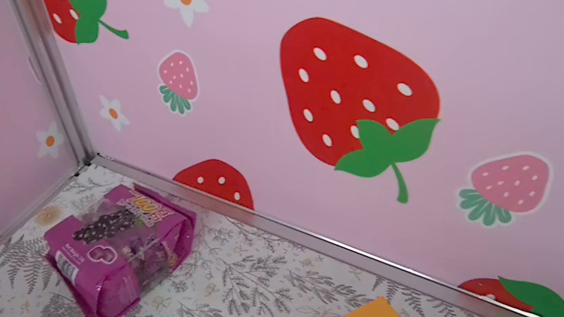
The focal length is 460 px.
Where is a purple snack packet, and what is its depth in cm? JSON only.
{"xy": [117, 248], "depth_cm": 55.9}
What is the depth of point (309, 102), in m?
0.528
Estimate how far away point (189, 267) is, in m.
0.612
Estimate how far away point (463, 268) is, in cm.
53.7
